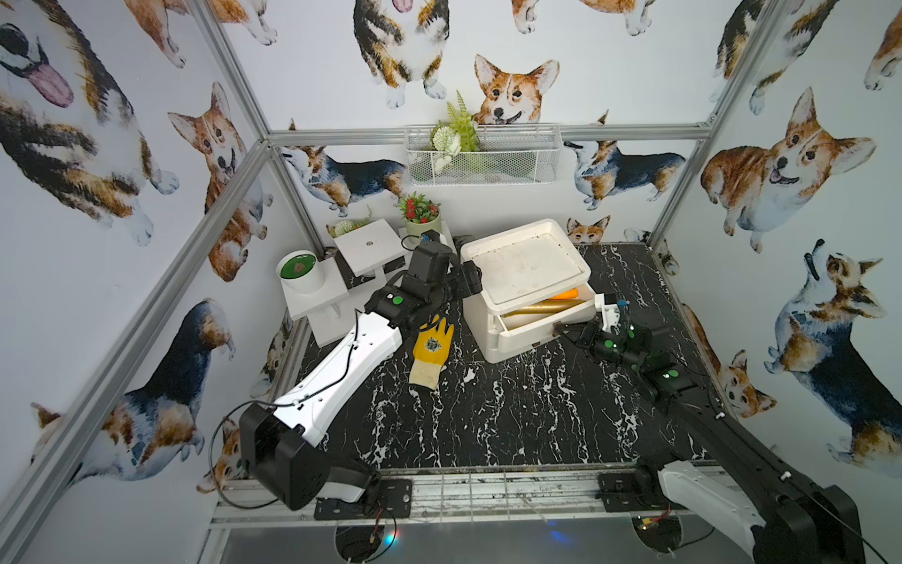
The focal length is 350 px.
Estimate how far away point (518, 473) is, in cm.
79.2
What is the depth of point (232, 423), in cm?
80.4
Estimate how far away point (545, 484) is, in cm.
77.5
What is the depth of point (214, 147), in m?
0.768
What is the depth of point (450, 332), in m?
1.003
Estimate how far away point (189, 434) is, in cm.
68.3
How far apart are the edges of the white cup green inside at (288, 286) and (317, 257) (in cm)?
9.8
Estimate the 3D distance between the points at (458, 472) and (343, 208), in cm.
84.8
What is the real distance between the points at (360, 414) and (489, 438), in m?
0.323
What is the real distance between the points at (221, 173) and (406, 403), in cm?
68.4
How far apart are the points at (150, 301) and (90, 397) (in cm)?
16.1
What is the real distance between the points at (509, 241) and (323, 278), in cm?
49.5
